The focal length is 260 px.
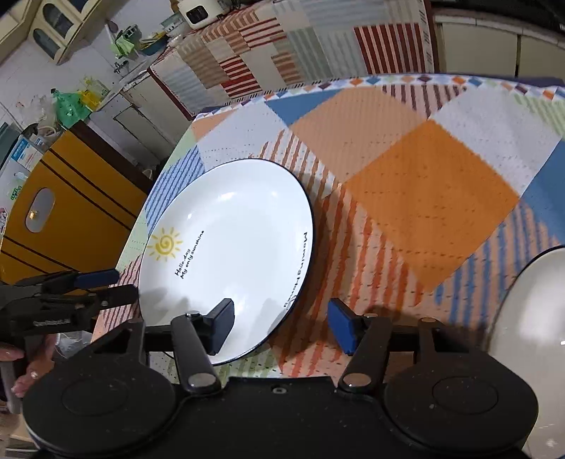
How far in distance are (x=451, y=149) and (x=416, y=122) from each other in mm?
52

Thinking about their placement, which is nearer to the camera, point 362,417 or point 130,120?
point 362,417

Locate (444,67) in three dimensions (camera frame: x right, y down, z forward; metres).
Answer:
(0.643, -0.692, 0.692)

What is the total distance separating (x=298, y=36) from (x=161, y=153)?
1.52 meters

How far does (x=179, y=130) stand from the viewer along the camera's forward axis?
158.7 cm

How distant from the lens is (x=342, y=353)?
175mm

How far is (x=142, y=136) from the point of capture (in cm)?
173.3

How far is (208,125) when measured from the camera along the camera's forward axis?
401mm

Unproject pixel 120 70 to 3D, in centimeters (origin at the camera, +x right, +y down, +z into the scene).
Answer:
(-130.4, -145.1, 152.6)

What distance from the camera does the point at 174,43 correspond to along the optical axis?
1023 mm

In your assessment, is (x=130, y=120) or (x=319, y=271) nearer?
(x=319, y=271)

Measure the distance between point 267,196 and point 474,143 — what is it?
210 millimetres

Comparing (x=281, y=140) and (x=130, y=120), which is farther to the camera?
(x=130, y=120)

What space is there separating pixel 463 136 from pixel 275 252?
0.21 meters

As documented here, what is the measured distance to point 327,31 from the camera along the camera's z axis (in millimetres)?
746

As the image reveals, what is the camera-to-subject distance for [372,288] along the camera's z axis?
0.607ft

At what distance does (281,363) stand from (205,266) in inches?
4.93

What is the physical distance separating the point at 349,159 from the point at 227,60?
1125mm

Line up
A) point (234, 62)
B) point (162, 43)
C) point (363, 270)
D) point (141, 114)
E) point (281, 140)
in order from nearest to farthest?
point (363, 270)
point (281, 140)
point (234, 62)
point (162, 43)
point (141, 114)

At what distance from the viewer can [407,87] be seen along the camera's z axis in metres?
0.25

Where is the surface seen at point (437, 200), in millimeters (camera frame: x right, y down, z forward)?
(130, -38, 185)

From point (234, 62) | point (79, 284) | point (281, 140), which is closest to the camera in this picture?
point (79, 284)

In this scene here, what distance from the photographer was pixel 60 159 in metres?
0.38
